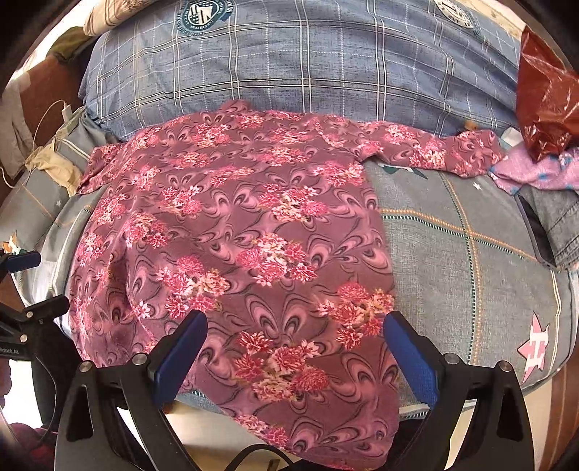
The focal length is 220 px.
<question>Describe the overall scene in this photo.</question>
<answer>A maroon cloth with pink and red flowers is spread over a grey-blue padded surface with stitched lines. Behind it is a blue checked fabric item, and a shiny reddish-brown item sits at the upper right. Black gripper parts show along the bottom and left edges.</answer>
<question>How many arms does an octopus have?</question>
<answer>Eight arms</answer>
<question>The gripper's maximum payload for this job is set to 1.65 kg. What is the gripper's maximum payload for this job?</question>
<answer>1.65 kg</answer>
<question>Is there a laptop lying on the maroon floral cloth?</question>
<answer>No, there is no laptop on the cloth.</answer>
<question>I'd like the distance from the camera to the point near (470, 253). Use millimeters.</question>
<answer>205 mm</answer>
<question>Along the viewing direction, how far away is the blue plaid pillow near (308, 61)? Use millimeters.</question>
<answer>335 mm</answer>
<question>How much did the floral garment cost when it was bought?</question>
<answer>The photo can't show what the garment cost.</answer>
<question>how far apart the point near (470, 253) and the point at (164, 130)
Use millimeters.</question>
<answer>533 mm</answer>
